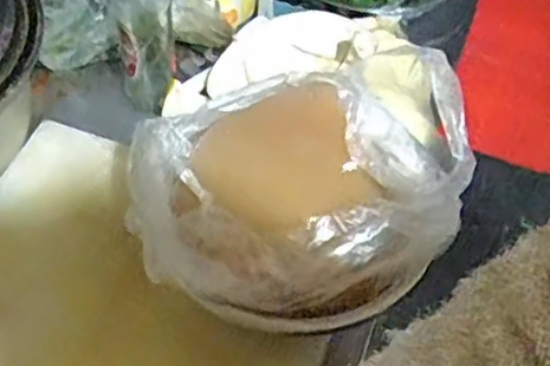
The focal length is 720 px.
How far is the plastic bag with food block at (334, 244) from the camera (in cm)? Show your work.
Edge pixels: (128, 177), (473, 177)
Real size ≈ 32.1 cm
Apparent size = 473 - 128 = 345 px
Depth = focal length × real size / apparent size = 720 × 32.1 / 345 = 67.0 cm
